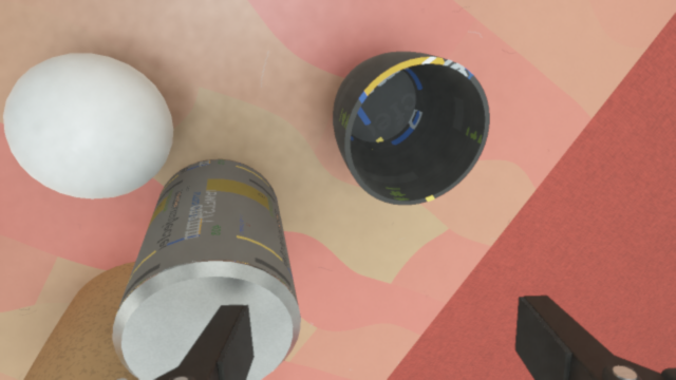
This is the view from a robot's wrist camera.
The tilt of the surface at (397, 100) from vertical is 90 degrees.
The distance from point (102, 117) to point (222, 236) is 2.7 inches.
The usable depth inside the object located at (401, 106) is 2.4 inches.
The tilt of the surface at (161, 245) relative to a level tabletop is 90 degrees.
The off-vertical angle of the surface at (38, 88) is 40 degrees.
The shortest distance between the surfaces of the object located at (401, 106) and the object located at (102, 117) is 3.1 inches.
